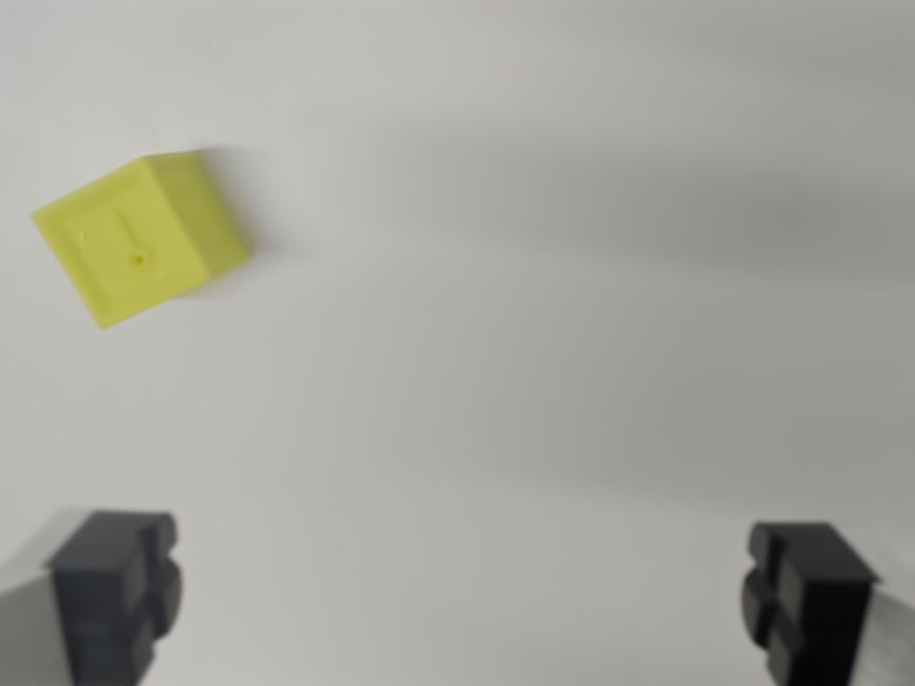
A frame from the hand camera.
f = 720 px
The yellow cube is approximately 7.2 cm in width.
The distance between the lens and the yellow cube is 29.6 cm.
